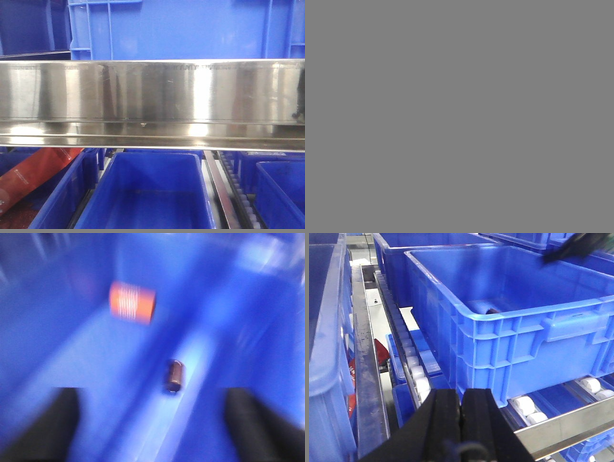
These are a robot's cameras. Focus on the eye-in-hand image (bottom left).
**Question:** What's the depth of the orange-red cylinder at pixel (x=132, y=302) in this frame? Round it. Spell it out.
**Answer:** Eighteen inches.

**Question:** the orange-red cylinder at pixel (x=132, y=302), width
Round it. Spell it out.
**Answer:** Four inches.

